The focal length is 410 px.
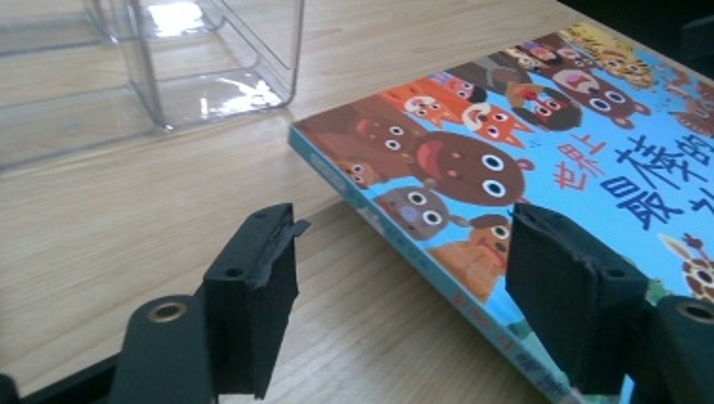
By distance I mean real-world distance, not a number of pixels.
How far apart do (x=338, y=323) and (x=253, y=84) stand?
0.168m

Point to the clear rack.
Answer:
(149,69)

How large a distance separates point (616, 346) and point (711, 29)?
31.6 cm

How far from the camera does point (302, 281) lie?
0.584 ft

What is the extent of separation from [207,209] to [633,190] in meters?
0.191

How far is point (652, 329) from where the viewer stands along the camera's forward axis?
0.063m

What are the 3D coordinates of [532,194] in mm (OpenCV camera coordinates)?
(69, -3, 161)

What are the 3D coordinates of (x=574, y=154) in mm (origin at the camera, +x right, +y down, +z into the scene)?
(99, -22, 186)

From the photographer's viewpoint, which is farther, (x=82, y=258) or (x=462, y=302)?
(x=82, y=258)

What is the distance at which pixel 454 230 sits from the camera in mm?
140

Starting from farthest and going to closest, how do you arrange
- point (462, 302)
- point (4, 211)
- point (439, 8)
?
point (439, 8), point (4, 211), point (462, 302)

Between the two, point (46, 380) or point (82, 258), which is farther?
point (82, 258)

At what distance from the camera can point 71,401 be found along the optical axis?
59 millimetres

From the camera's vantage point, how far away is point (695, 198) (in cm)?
17.9

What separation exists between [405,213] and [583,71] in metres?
0.181

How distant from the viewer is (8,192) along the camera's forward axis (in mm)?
181

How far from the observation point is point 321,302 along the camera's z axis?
0.567ft

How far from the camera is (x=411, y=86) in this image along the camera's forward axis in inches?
7.86
